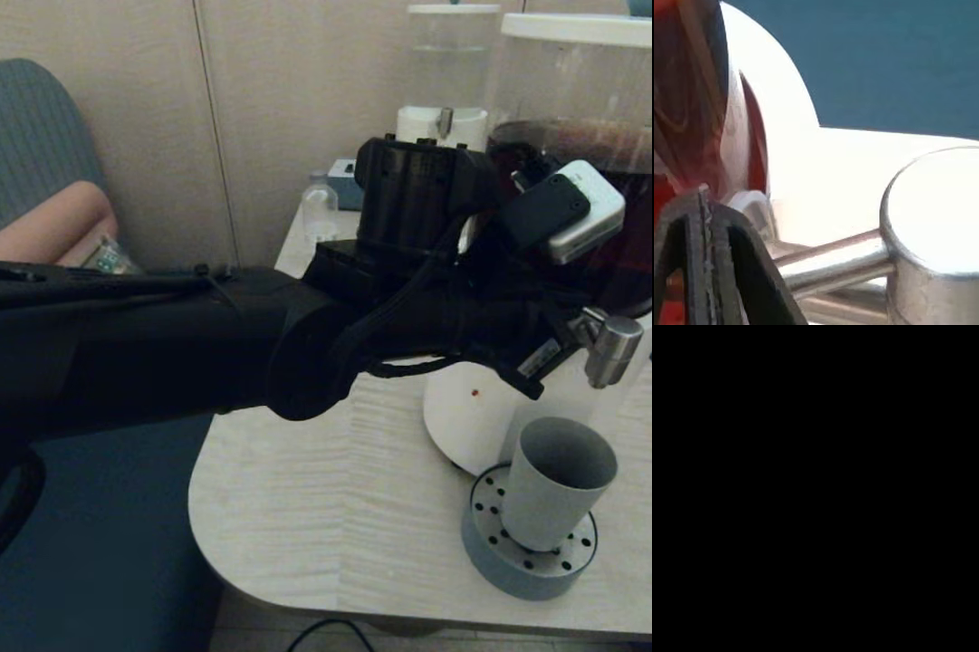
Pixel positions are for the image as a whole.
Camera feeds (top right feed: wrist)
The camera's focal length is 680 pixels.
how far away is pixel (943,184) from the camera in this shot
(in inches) It's about 4.9 inches away.
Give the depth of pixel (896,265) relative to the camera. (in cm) Depth: 12.1 centimeters.
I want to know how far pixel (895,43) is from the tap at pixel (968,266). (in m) It comes to 0.975 meters.
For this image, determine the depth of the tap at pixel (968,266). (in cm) Maybe 11.5 centimeters.
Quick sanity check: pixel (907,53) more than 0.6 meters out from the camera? yes
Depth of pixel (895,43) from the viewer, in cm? Somewhere near 106.9 centimeters.
